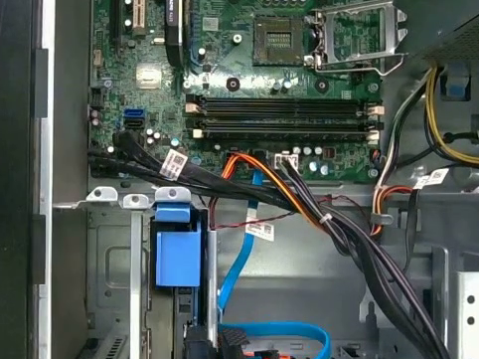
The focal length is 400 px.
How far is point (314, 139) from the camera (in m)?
0.327
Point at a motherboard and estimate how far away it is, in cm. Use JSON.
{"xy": [207, 44], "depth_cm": 33.2}
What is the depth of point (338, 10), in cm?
32.2
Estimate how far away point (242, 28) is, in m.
0.332
